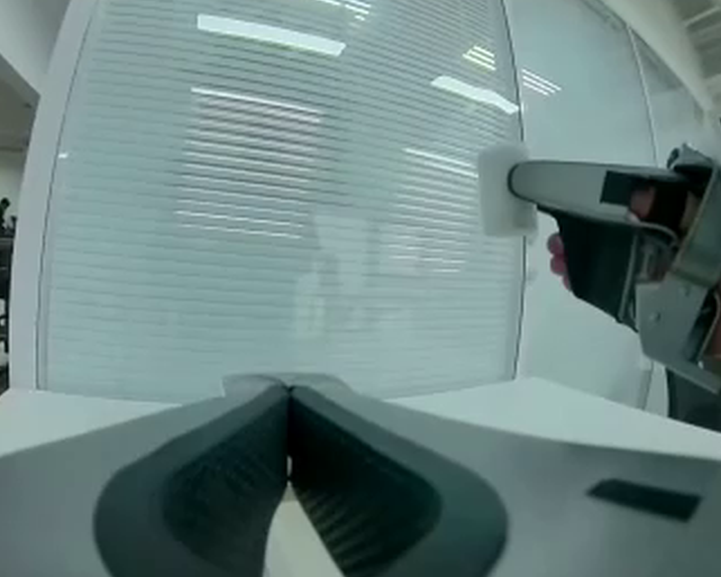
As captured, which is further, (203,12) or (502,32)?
(502,32)

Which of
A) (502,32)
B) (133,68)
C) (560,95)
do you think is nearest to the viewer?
(133,68)

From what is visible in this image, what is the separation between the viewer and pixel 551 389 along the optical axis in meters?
0.811

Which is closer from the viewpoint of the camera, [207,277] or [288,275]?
[207,277]

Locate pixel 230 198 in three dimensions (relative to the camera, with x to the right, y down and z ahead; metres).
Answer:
(-0.224, -0.153, 0.542)

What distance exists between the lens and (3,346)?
1.741 metres

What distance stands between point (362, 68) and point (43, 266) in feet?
2.400

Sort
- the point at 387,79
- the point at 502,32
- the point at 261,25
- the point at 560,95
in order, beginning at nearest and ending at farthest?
the point at 261,25
the point at 387,79
the point at 502,32
the point at 560,95

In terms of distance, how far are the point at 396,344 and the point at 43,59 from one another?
2.842 meters

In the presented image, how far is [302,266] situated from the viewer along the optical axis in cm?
61.6

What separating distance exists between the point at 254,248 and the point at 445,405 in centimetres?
49.5

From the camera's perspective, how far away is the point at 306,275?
622mm

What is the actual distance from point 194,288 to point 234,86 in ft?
1.251

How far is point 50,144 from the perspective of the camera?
377 millimetres

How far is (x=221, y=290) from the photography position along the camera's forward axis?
555 millimetres

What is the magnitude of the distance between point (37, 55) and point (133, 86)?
223.3 centimetres

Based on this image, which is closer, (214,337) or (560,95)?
(214,337)

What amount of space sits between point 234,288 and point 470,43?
853 mm

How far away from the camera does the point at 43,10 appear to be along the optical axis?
112.1cm

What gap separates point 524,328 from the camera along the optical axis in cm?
88.5

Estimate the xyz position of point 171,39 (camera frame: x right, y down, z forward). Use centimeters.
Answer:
(-33.4, -45.5, 44.8)

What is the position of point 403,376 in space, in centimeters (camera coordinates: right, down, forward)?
(9.2, 18.7, 74.5)

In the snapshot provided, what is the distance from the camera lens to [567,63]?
964 mm
